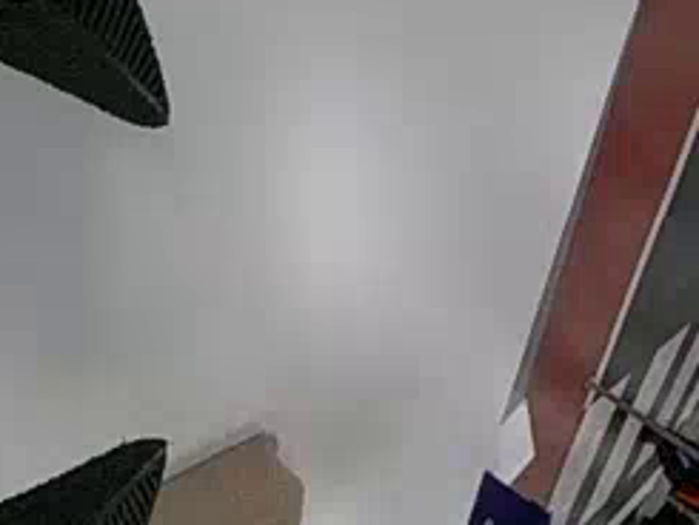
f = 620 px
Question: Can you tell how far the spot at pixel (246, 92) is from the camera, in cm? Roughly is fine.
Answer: 28 centimeters.

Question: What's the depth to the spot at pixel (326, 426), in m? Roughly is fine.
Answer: 0.45 meters.

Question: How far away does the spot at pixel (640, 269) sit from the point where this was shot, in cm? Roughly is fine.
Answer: 327 centimeters.

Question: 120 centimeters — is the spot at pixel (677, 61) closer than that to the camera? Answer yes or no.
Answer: No.

